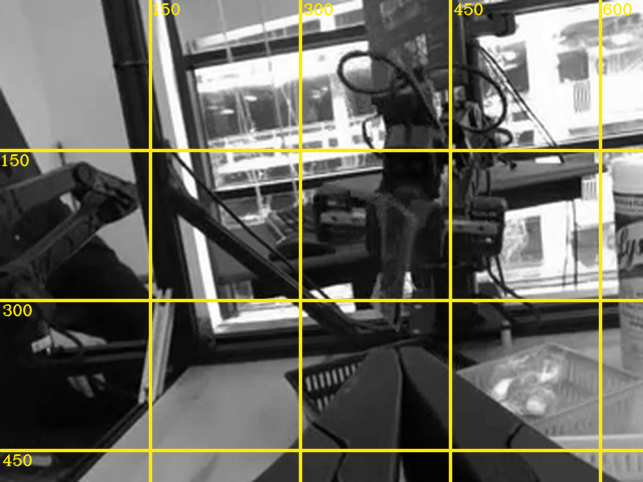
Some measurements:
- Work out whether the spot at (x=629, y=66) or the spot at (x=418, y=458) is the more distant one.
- the spot at (x=629, y=66)
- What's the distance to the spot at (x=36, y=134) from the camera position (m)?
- 3.48 meters
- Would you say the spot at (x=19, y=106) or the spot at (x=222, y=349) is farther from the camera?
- the spot at (x=19, y=106)
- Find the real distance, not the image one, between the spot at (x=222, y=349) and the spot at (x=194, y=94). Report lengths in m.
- 3.03 meters
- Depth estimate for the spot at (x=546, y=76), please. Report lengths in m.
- 3.48 meters
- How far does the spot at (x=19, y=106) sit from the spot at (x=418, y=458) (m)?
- 3.76 meters
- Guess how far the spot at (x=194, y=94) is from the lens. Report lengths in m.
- 3.62 meters
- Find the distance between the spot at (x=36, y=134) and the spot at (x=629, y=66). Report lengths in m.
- 3.34 meters
